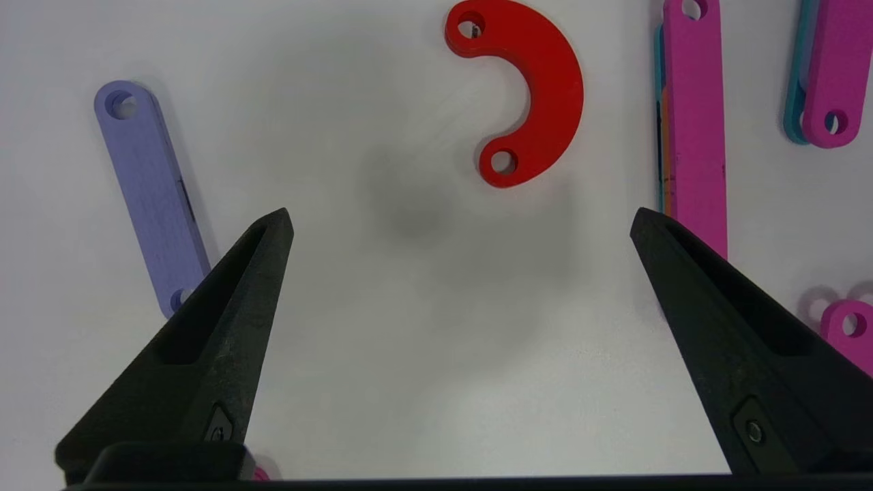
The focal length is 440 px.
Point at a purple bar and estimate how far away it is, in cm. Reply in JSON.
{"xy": [153, 197], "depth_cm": 15.1}
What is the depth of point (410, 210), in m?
0.164
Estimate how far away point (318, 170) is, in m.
0.162
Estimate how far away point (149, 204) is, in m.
0.151
